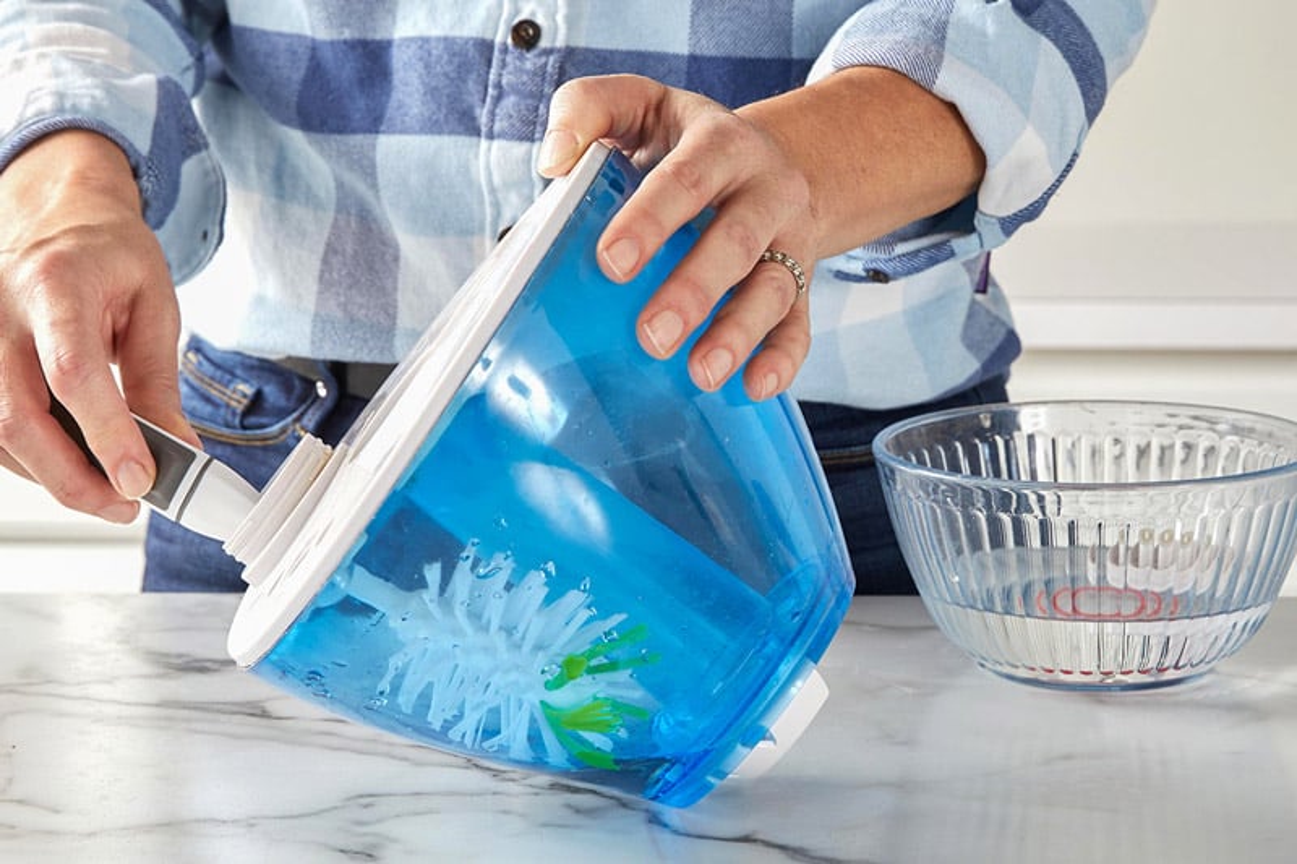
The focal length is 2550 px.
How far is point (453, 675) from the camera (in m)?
0.83
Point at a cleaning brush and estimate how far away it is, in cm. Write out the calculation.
Pixel: (509, 662)
Endpoints: (347, 587), (652, 717)
Size in pixels = √((652 - 347)² + (717 - 587)²) = 332 px
Physical size ≈ 10.8 cm
Distance = focal length · physical size / size in pixels = 2550 · 10.8 / 332 = 83.0 cm
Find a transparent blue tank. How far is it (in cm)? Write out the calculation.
Pixel: (587, 553)
Endpoints: (446, 748), (694, 227)
Size in pixels = √((694 - 446)² + (748 - 227)²) = 577 px
Physical size ≈ 18.7 cm
Distance = focal length · physical size / size in pixels = 2550 · 18.7 / 577 = 82.6 cm
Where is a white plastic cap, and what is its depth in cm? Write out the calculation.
Pixel: (785, 727)
Endpoints: (743, 778), (822, 678)
Size in pixels = √((822 - 743)² + (778 - 678)²) = 127 px
Physical size ≈ 4.4 cm
Distance = focal length · physical size / size in pixels = 2550 · 4.4 / 127 = 88.3 cm
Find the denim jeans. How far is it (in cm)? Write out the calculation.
Pixel: (294, 409)
Endpoints: (203, 441), (1001, 396)
Size in pixels = √((1001 - 203)² + (441 - 396)²) = 799 px
Physical size ≈ 41.1 cm
Distance = focal length · physical size / size in pixels = 2550 · 41.1 / 799 = 131.2 cm
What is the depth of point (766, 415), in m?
0.88
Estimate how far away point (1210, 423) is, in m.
1.09
